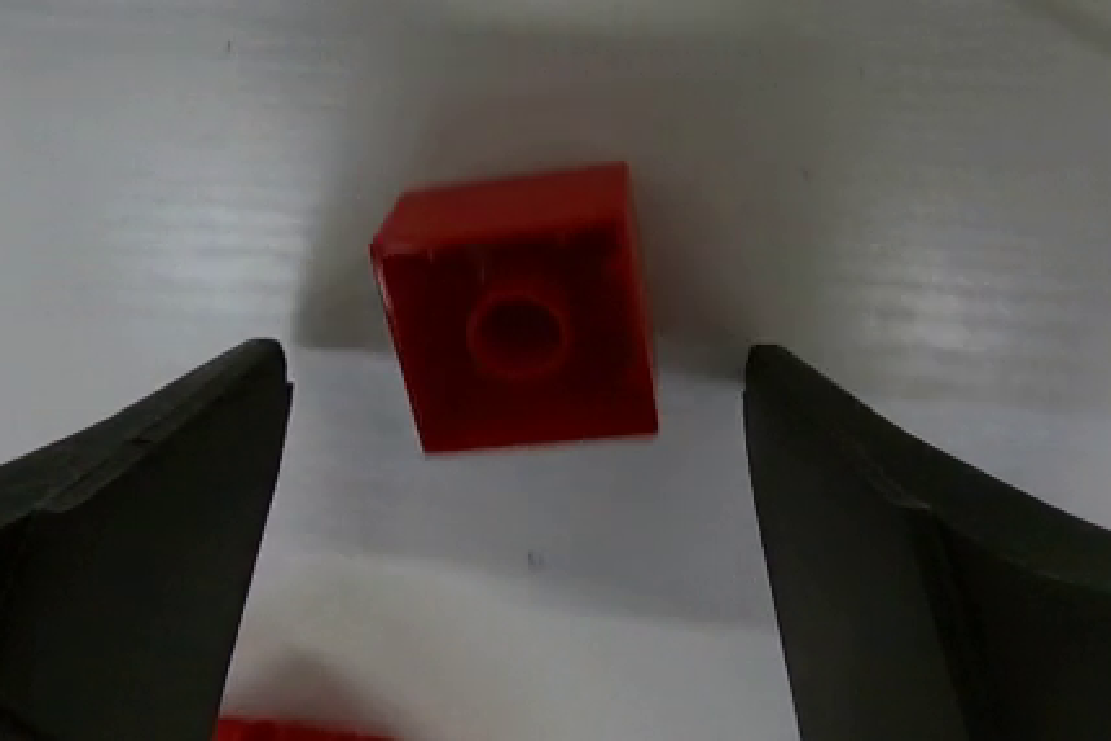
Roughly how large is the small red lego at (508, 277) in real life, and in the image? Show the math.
Real span: about 3.5 cm
Edge pixels: (496, 182), (530, 441)
Span in pixels = sqrt((530 - 496)^2 + (441 - 182)^2) = 261 px
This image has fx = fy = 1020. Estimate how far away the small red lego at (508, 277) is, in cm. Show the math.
Distance from the camera = focal length * real span / span in pixels = 1020 * 3.5 / 261 = 13.7 cm
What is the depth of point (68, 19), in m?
0.139
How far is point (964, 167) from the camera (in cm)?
13.6
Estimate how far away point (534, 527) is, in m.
0.167
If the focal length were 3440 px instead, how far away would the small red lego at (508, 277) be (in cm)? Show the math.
Distance from the camera = focal length * real span / span in pixels = 3440 * 3.5 / 261 = 46.1 cm
